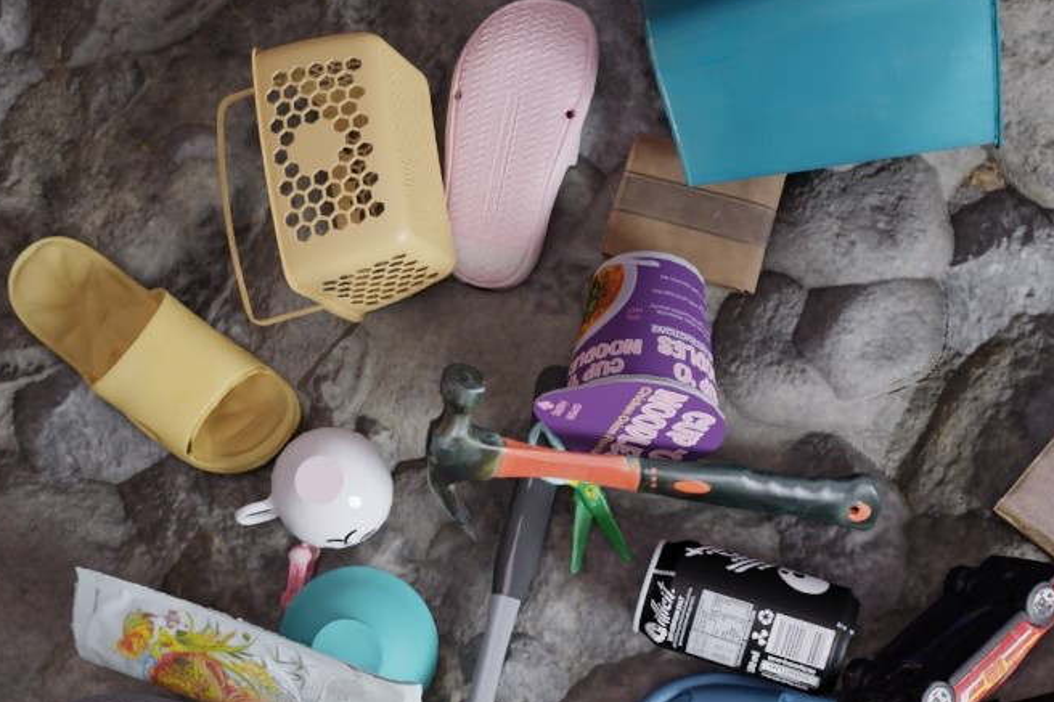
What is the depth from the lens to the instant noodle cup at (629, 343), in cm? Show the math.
Opposite edges: (633, 251), (633, 456)
True size across the line of sight ≈ 14.7 cm
Size in pixels = 456 - 251 = 205 px
Focal length ≈ 1470 px
Distance from the camera = focal length · true size / size in pixels = 1470 · 14.7 / 205 = 105.4 cm
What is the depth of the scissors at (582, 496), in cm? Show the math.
Opposite edges: (533, 425), (579, 573)
True size across the line of sight ≈ 11.4 cm
Size in pixels = √((579 - 533)² + (573 - 425)²) = 155 px
Distance from the camera = focal length · true size / size in pixels = 1470 · 11.4 / 155 = 108.1 cm
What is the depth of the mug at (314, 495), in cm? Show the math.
Opposite edges: (235, 513), (389, 513)
True size across the line of sight ≈ 11.5 cm
Size in pixels = 389 - 235 = 154 px
Distance from the camera = focal length · true size / size in pixels = 1470 · 11.5 / 154 = 109.8 cm
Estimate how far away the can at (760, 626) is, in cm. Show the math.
Opposite edges: (642, 583), (850, 645)
True size across the line of sight ≈ 15.4 cm
Size in pixels = √((850 - 642)² + (645 - 583)²) = 217 px
Distance from the camera = focal length · true size / size in pixels = 1470 · 15.4 / 217 = 104.3 cm
